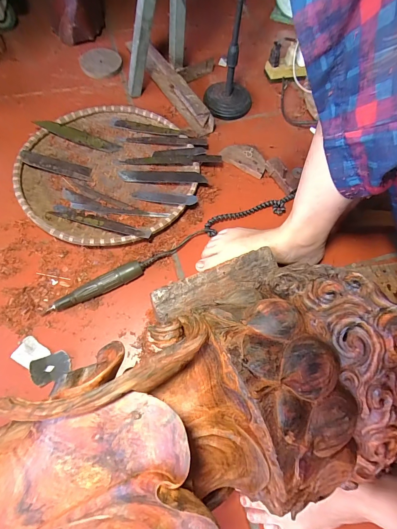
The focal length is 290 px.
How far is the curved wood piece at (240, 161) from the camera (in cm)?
60.6
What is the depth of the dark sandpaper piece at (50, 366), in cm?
42.4
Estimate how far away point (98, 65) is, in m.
0.728
